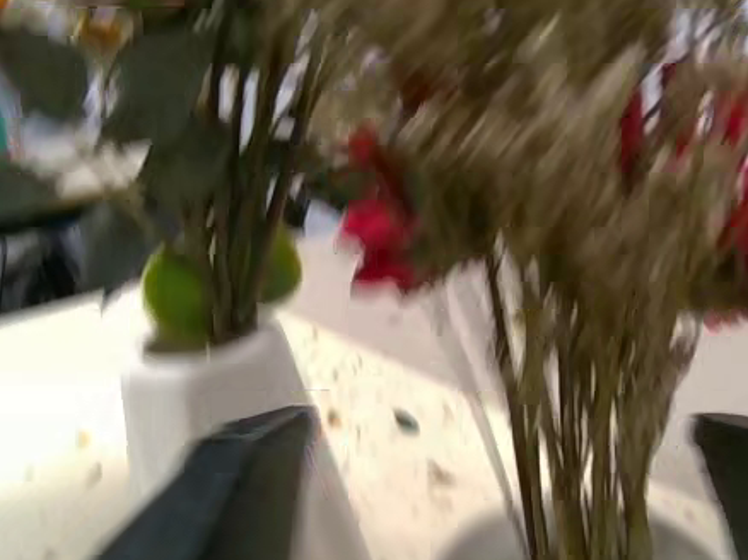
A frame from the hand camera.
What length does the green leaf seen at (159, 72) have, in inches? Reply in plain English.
Maybe 1.0 inches.
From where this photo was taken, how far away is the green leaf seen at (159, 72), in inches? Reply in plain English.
I'd estimate 5.6 inches.
